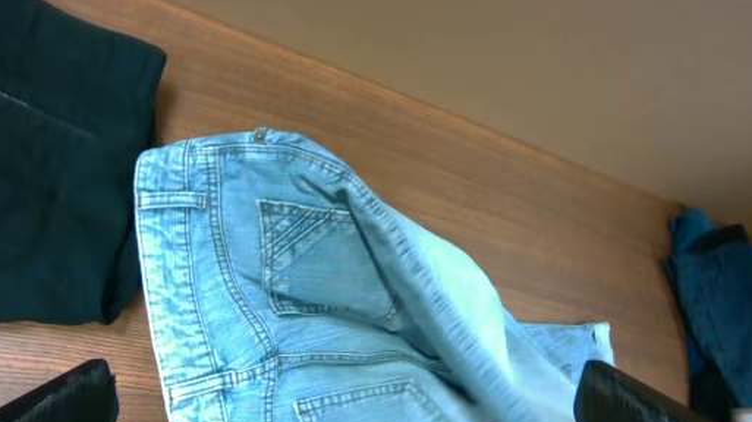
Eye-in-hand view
With the gripper as reference, the dark garment @ column 18, row 88 sits to the left.
Relative to the jaws, the side-to-side position of the waistband @ column 74, row 68 is 22 cm left.
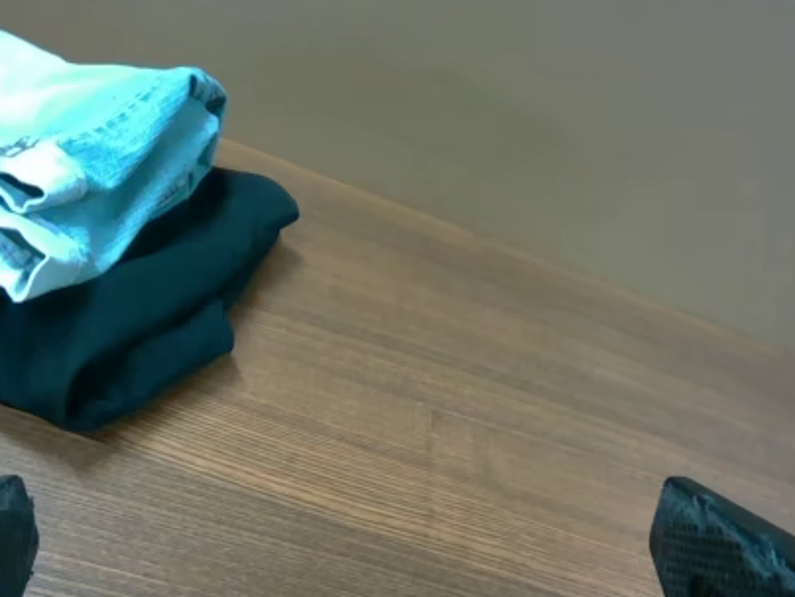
With the gripper as reference, the dark garment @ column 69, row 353 sits to the left.
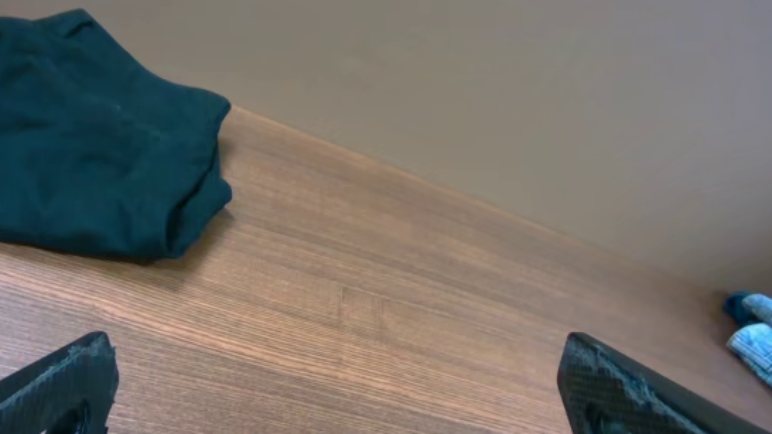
With the gripper as reference, the dark garment @ column 53, row 147 sits to the left.
